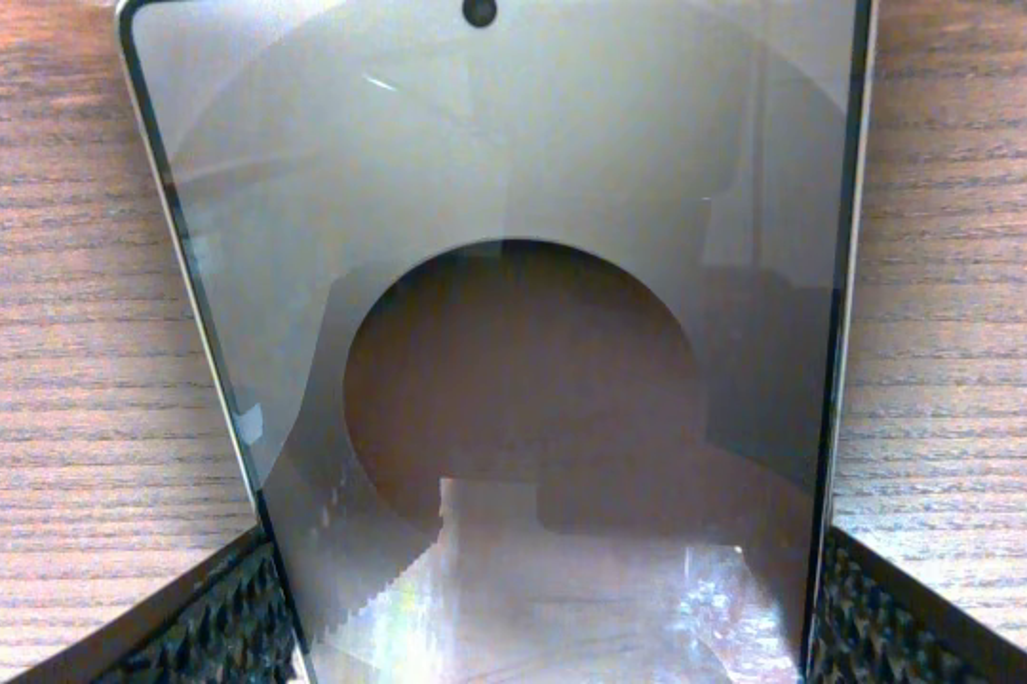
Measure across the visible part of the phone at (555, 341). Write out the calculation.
Physical size ≈ 8.4 cm
Edge pixels: (204, 341), (845, 341)
Size in the image = 845 - 204 = 641 px
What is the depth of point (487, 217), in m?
0.073
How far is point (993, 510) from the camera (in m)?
0.091
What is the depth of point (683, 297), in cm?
7.7
